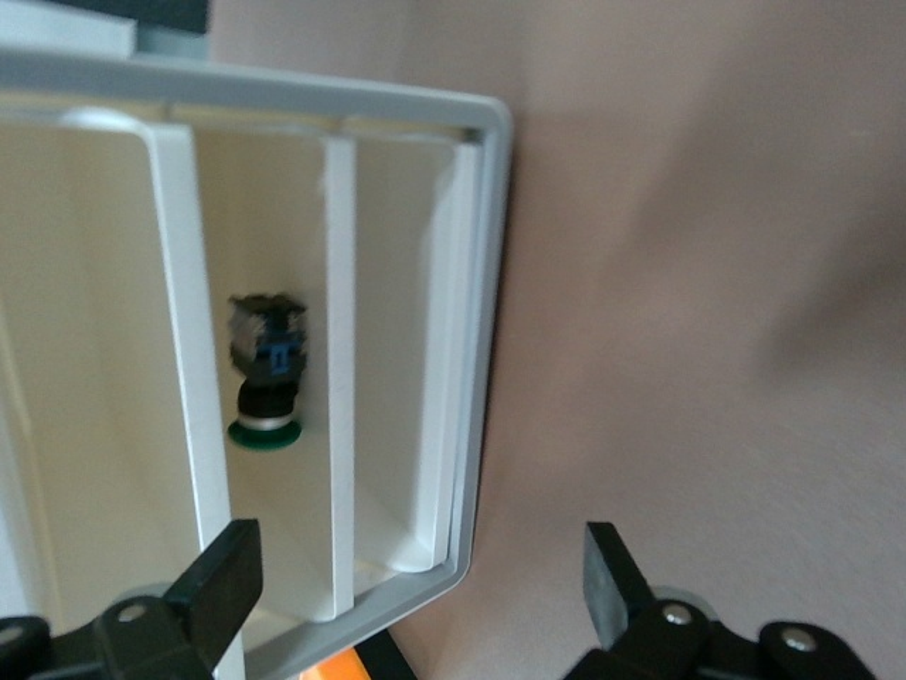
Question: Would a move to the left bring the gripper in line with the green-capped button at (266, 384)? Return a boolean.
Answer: true

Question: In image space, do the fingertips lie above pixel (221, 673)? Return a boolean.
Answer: True.

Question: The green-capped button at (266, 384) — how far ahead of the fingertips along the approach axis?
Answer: That'd be 11.9 centimeters.

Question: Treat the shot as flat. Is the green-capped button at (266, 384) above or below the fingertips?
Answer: The green-capped button at (266, 384) appears above the fingertips in the shot.

